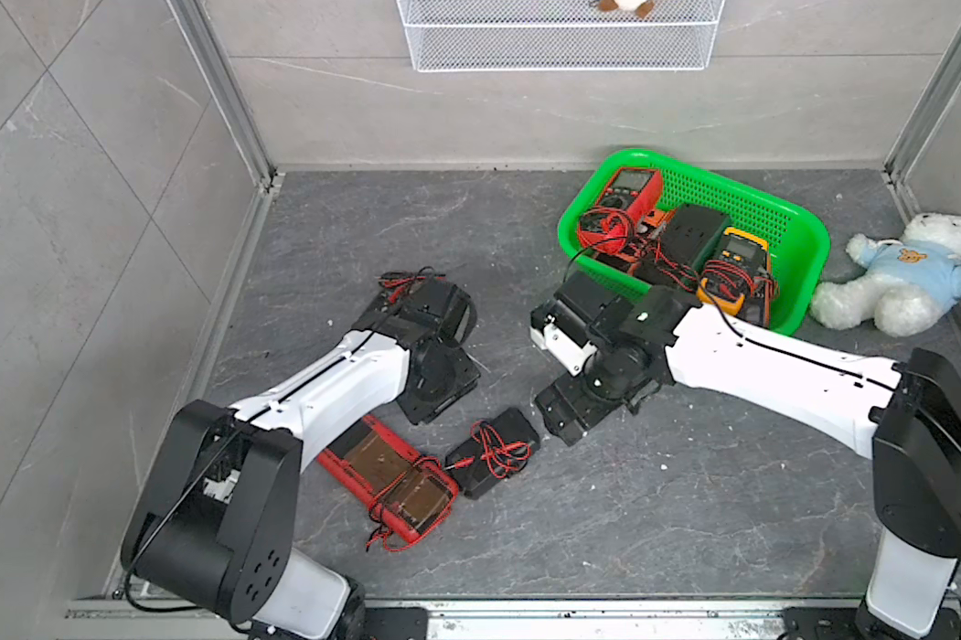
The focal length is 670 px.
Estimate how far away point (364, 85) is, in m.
1.123
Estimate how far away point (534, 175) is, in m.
1.220
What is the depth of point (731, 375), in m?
0.555
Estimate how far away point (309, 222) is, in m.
1.159
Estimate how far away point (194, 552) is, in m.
0.443
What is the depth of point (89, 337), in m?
0.812
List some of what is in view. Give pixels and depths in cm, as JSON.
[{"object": "small black multimeter with leads", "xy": [496, 447], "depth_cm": 85.5}, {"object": "red flat multimeter case", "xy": [406, 495], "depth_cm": 81.8}]
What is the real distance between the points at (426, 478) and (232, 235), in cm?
62.3
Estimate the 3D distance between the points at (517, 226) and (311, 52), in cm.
44.0
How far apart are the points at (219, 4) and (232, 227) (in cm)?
39.2
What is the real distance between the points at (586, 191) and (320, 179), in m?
0.499
